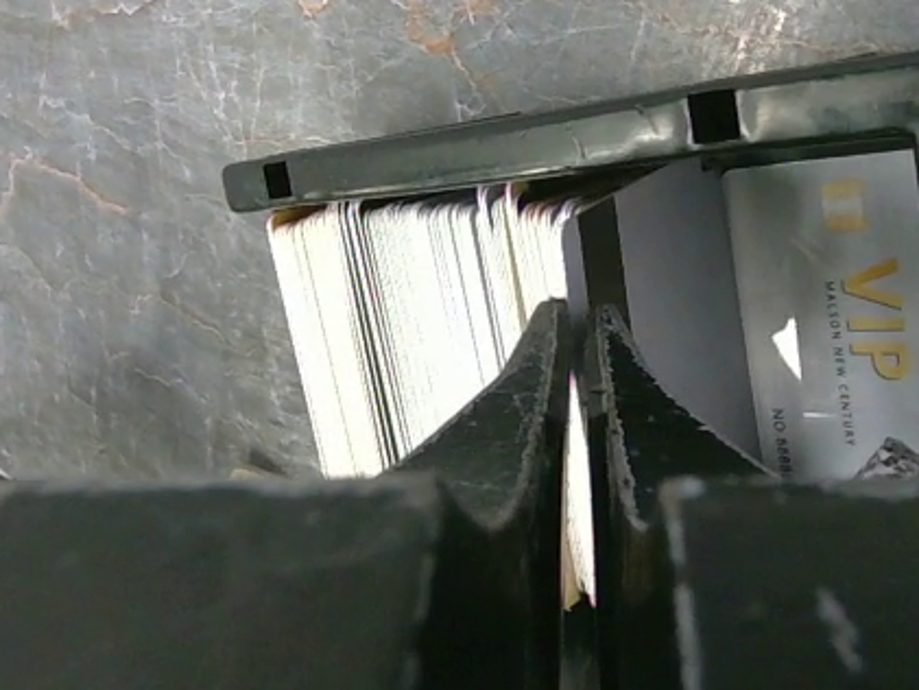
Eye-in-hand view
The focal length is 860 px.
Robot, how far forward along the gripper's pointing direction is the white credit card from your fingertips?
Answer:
3.5 centimetres
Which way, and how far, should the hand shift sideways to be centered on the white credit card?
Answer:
Right: 5.5 centimetres
